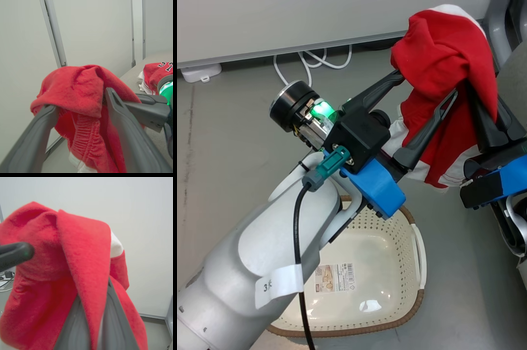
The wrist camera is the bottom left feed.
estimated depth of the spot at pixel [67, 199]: 542 mm
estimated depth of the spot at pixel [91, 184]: 484 mm
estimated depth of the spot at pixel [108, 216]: 511 mm
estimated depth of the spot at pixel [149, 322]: 681 mm
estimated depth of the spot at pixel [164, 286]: 548 mm
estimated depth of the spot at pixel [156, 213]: 445 mm
